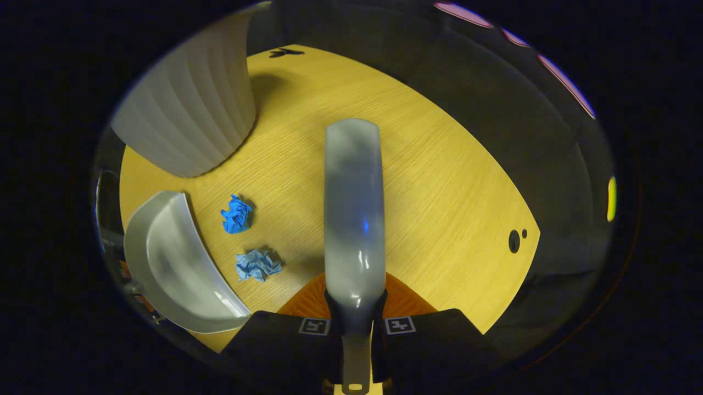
Input: Which has more distance from the camera: the spot at pixel (x=365, y=332) or the dark blue ball located at (x=236, y=214)? Answer in a sentence.
Output: The dark blue ball located at (x=236, y=214) is the farther one.
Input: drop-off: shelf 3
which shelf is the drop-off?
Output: the drop-off is shelf 3.
Input: Find the real distance, not the image one, between the dark blue ball located at (x=236, y=214) and the light blue ball located at (x=258, y=265). No need to be exact. Tell me briefly.
Output: About 61 mm apart.
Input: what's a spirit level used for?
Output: it's used to check whether a surface is perfectly horizontal or vertical.
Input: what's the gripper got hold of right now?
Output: a long, smooth grey handle-like thing
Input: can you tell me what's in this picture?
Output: a gripper is over a yellowish table with two crumpled blue bits, a pale ridged container and a grey scoop-shaped thing on it.
Input: How far does the camera sit from the light blue ball located at (x=258, y=265)? No need to be exact. Answer in a sentence.
Output: The camera is 145 mm from the light blue ball located at (x=258, y=265).
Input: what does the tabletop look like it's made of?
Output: it looks like wood or a wood-effect laminate.
